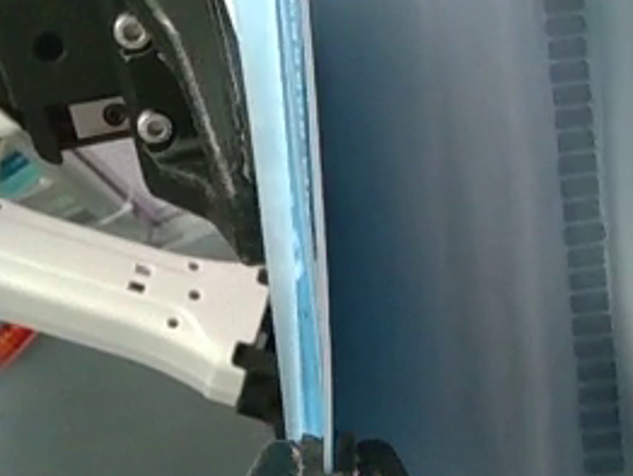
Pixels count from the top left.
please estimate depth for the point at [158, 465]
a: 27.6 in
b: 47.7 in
a: 27.6 in
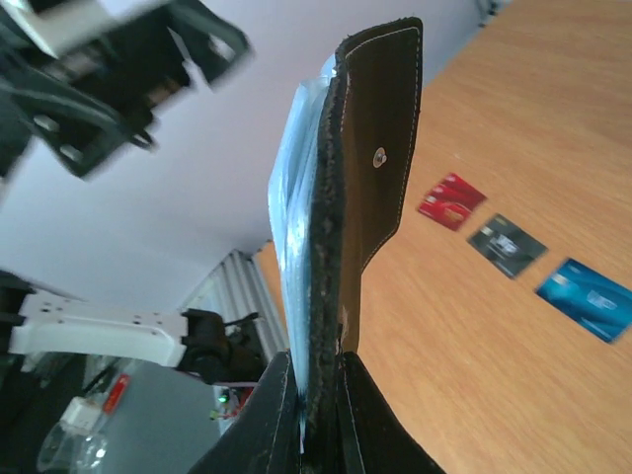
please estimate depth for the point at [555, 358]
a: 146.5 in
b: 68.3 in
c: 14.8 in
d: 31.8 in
c: 14.8 in
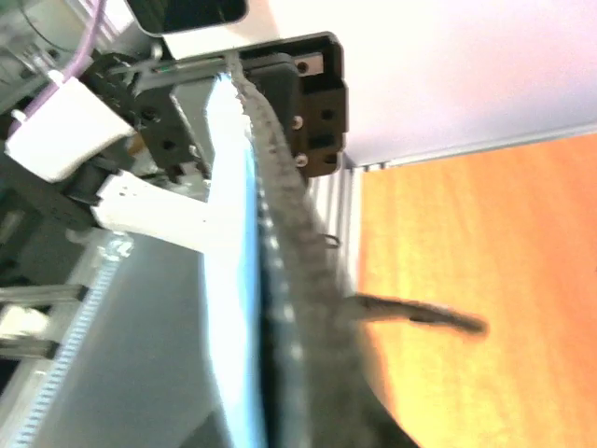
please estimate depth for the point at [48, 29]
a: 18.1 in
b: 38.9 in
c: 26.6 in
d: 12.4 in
c: 26.6 in
